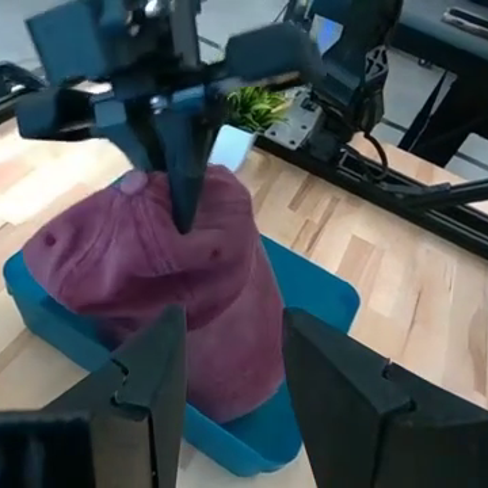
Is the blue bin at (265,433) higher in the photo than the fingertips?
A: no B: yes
A
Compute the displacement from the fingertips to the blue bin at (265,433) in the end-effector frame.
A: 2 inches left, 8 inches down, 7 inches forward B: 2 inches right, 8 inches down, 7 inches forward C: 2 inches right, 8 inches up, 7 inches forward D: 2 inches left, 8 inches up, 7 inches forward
B
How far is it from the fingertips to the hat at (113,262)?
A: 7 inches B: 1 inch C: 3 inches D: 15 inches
A
